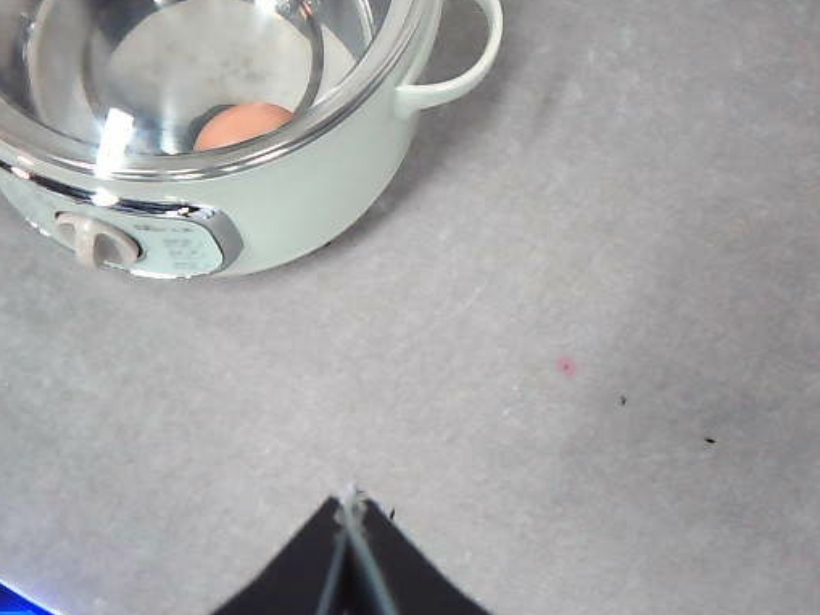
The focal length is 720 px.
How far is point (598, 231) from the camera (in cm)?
43.9
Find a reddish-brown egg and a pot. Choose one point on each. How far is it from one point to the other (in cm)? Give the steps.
Reddish-brown egg: at (244, 124), depth: about 35.3 cm
Pot: at (297, 173), depth: about 32.0 cm
Offset in the image plane: about 4.3 cm
Depth offset = 35.3 - 32.0 = 3.3 cm
Distance = sqrt(offset in the image plane^2 + depth offset^2) = sqrt(4.3^2 + 3.3^2) = 5.4 cm
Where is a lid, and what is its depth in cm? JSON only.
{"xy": [39, 71], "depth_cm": 39.5}
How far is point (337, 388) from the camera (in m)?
0.42
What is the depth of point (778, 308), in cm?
43.1
